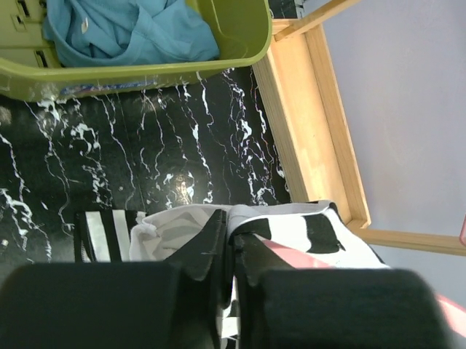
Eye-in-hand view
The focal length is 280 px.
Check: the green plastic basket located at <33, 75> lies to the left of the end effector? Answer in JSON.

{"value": true}

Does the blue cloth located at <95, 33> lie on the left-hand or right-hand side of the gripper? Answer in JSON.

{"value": "left"}

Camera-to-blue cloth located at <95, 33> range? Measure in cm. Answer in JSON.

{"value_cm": 35.8}

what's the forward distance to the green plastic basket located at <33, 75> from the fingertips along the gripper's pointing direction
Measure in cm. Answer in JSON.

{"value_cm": 13.6}

